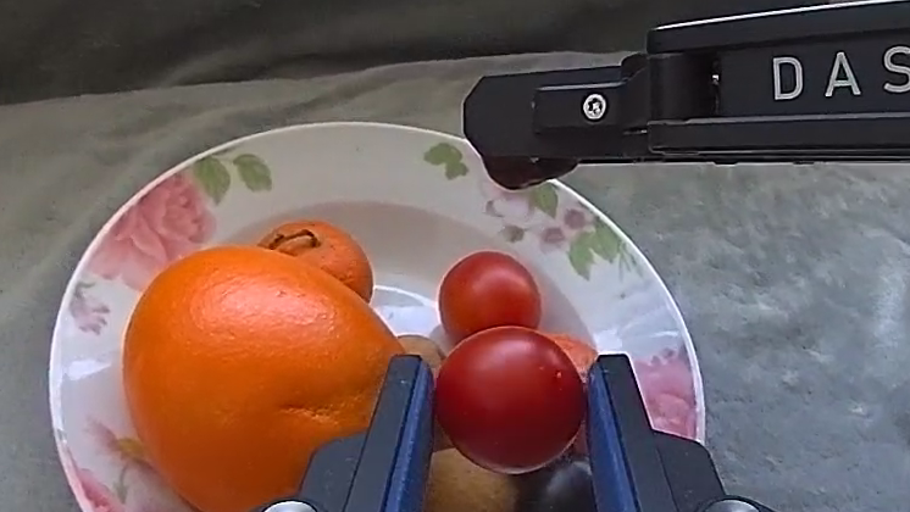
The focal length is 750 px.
[request] Do you know how wide the tomato seen at column 508, row 383 is?
[reply] 2.3 cm
[request] What depth would a depth sensor at the camera report for the fruit plate?
[reply] 24.9 cm
